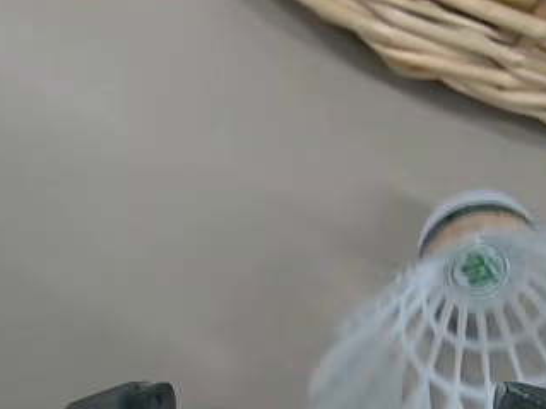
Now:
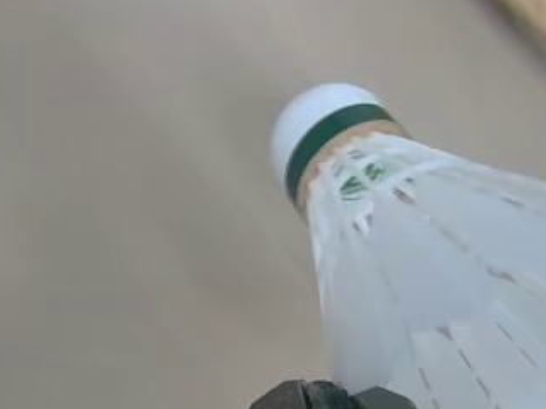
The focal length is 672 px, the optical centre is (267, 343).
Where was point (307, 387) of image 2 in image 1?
on the gripper
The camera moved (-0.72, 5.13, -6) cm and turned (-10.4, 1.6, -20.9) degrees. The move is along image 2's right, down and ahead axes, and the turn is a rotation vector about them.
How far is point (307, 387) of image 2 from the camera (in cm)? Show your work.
Match in image 1: it moves with the camera, so can't triangulate
Depth by eye: about 8.4 cm
